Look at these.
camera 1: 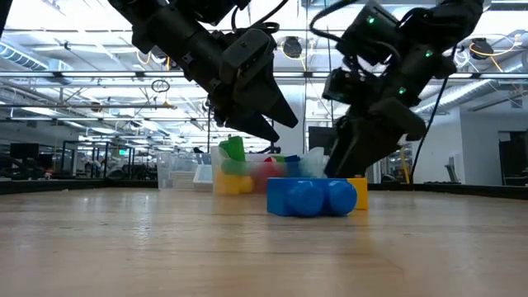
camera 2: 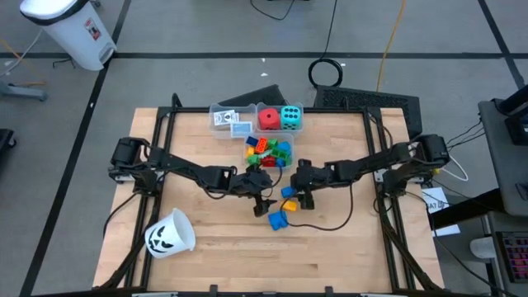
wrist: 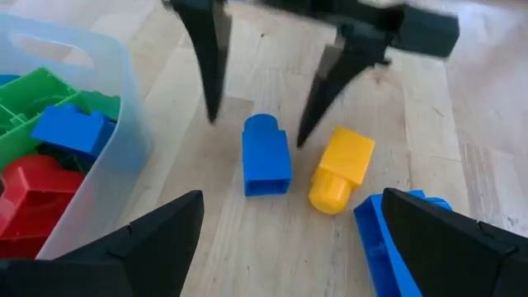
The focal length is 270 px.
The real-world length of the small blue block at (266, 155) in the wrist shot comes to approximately 2.5 inches.
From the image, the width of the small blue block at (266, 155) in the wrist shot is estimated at 1.3 inches.
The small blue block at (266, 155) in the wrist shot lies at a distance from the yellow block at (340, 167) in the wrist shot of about 2.1 inches.
